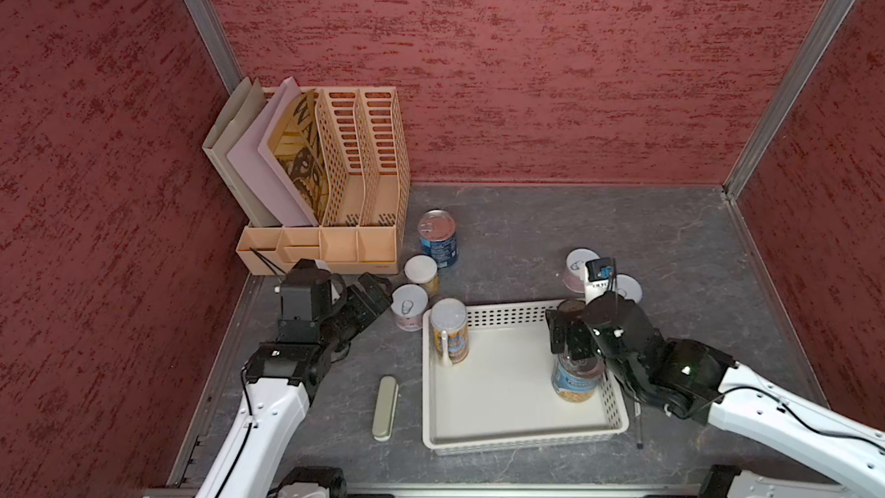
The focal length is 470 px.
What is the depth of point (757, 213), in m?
1.179
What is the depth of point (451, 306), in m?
0.839
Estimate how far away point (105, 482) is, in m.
0.697
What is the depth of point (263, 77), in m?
1.029
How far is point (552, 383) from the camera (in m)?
0.900
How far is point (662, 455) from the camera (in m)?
0.823
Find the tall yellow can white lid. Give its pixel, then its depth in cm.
(448, 314), 83.4 cm
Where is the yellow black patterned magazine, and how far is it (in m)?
(300, 147), 1.014 m
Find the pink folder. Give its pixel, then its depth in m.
(255, 157), 0.881 m
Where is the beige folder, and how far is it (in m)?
(249, 97), 0.966 m
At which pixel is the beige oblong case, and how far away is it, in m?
(388, 388), 0.857 m
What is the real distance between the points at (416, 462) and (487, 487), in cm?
13.0
